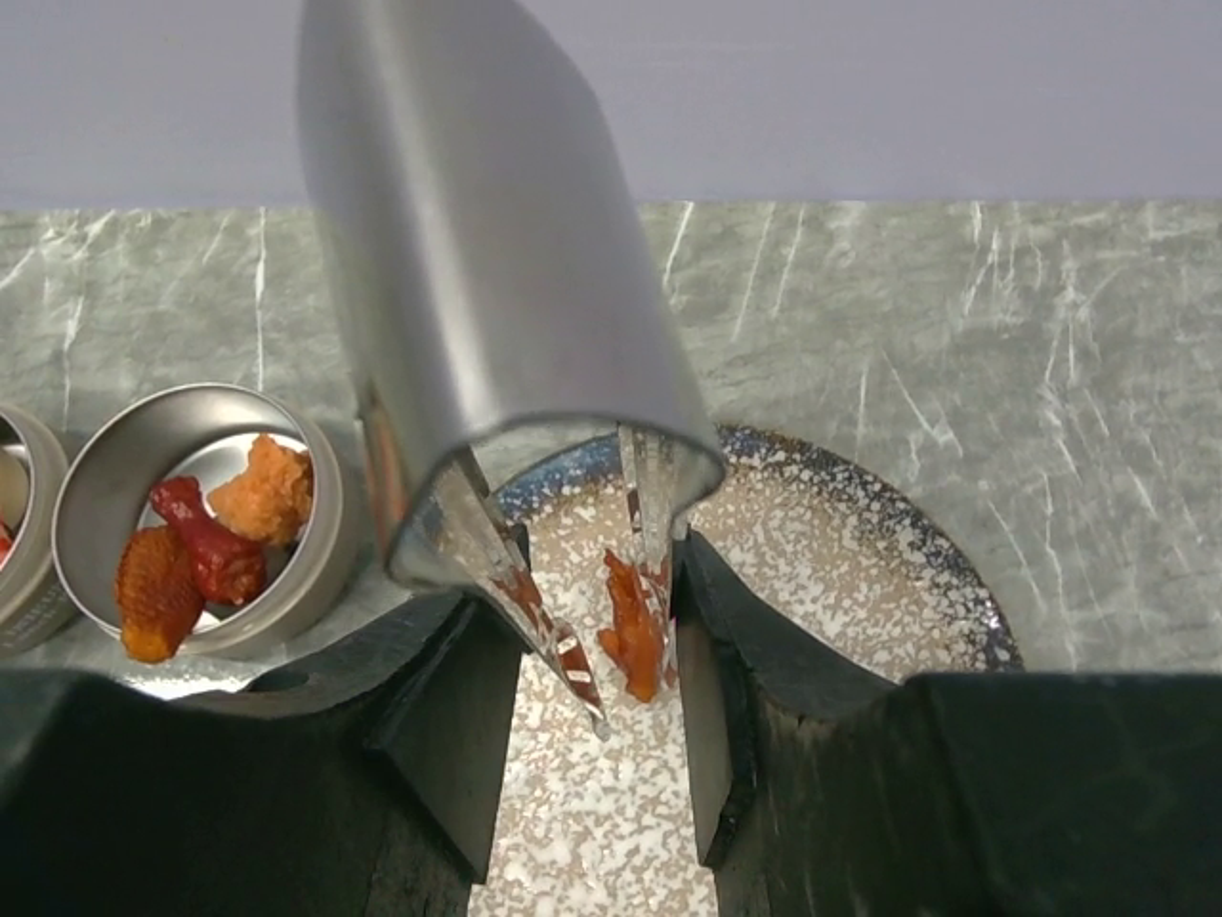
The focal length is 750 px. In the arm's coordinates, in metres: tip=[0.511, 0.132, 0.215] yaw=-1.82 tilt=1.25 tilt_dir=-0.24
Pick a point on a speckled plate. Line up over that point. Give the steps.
Speckled plate: pixel (858, 553)
Where the gripper would land: (625, 654)
Offset right in the picture ≈ 0.105 m
Offset up in the picture ≈ 0.047 m
Picture right, in the arm's axes = (cos(yaw), sin(yaw)) = (cos(-1.82), sin(-1.82)) = (-0.247, -0.969)
Picture up, in the arm's axes = (-sin(yaw), cos(yaw)) = (0.969, -0.247)
Move = offset right · picture right + offset up · picture up = 0.105 · (-0.247, -0.969) + 0.047 · (0.969, -0.247) = (0.020, -0.113) m
Target = tip + move = (0.511, 0.132) + (0.020, -0.113) = (0.531, 0.019) m
Distance to move = √(0.020² + (-0.113)²) = 0.115 m
Lined up already (within 0.02 m)? 0.115 ≥ 0.02, so no
